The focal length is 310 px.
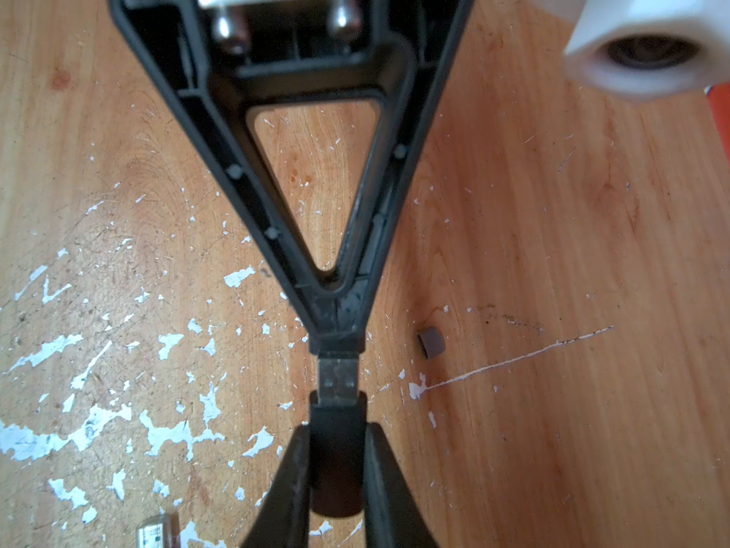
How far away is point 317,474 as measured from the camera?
89mm

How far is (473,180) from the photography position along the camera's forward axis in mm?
263

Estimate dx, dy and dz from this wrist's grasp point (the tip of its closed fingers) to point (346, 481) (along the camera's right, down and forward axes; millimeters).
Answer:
(2, 8, -5)

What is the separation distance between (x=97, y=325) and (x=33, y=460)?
72 millimetres

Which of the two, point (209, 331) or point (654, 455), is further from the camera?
point (654, 455)

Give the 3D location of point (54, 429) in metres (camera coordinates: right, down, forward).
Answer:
(-0.175, 0.082, 0.159)

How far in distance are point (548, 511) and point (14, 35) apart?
0.48 metres

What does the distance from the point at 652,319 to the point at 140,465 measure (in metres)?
0.39

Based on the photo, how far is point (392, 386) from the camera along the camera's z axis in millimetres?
215

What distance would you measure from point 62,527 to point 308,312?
202 mm

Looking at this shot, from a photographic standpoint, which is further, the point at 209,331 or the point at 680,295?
the point at 680,295

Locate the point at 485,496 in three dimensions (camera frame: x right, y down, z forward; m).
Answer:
(0.080, 0.140, 0.218)

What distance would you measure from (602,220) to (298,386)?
0.954 ft

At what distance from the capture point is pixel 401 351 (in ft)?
0.72

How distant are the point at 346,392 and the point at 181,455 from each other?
151mm

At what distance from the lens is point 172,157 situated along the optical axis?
202 millimetres

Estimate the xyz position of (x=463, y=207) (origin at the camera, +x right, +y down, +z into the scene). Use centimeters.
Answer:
(7.8, -5.1, 25.5)

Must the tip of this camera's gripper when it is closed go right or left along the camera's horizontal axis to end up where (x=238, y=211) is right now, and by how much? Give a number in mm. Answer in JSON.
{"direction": "left", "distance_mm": 21}

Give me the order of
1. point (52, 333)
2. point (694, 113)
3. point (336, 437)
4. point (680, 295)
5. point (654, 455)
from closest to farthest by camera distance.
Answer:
point (336, 437) < point (52, 333) < point (654, 455) < point (680, 295) < point (694, 113)

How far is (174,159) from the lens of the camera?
0.662 ft

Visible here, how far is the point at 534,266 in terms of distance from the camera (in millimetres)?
262

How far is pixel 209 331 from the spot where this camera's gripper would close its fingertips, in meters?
0.13

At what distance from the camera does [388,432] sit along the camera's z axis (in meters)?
0.21

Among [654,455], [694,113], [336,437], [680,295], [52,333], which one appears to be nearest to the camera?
[336,437]

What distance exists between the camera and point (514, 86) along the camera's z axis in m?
0.29

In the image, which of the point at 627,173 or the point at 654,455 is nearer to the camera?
the point at 654,455

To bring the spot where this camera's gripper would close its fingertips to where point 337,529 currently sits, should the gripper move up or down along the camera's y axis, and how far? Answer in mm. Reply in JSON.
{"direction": "down", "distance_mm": 97}
